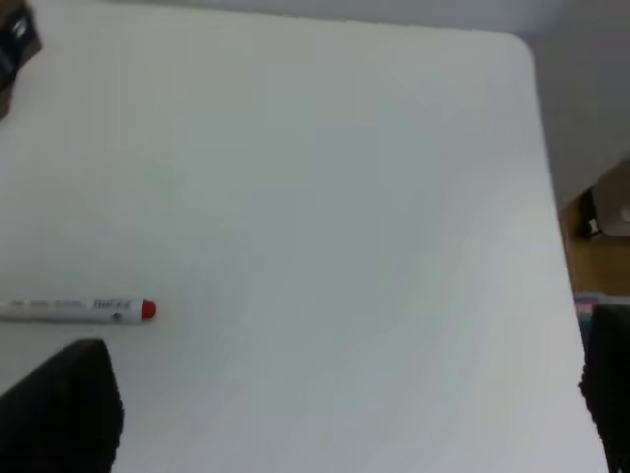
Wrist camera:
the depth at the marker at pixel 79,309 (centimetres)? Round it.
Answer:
43 centimetres.
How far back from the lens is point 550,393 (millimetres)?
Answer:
463 millimetres.
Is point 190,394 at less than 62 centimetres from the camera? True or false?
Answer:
True.
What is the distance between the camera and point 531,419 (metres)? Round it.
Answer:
0.45 metres.
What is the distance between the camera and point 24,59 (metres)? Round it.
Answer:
0.51 metres.
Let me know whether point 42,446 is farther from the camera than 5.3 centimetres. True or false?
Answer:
True.
